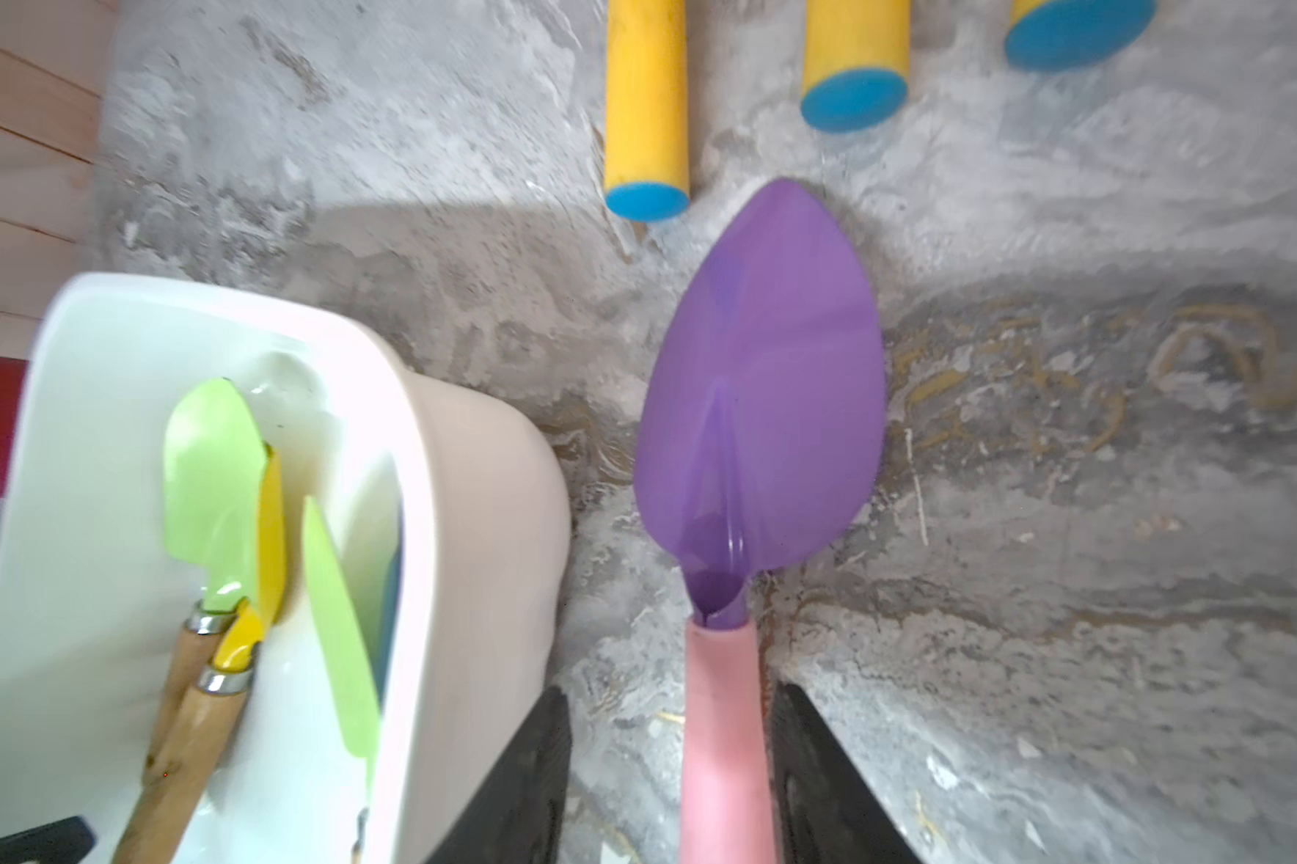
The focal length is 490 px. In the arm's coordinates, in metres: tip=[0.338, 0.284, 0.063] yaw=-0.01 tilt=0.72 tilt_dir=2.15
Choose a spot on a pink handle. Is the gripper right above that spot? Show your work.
Pink handle: at (725, 734)
Where the gripper would land: (717, 681)
Error right in the picture: about 0.001 m
Error up in the picture: about -0.010 m
Picture right, in the arm's axes = (cos(yaw), sin(yaw)) = (cos(-0.01), sin(-0.01)) = (1.000, -0.010)
Picture up, in the arm's axes = (-sin(yaw), cos(yaw)) = (0.010, 1.000)
Move = error right * picture right + error up * picture up = 0.001 * (1.000, -0.010) + (-0.010) * (0.010, 1.000) = (0.001, -0.010) m
Target = tip + move = (0.338, 0.284) + (0.001, -0.010) = (0.339, 0.274) m
Distance to move = sqrt(0.001^2 + (-0.010)^2) = 0.010 m
Lined up (within 0.02 m)? 0.010 < 0.02, so yes
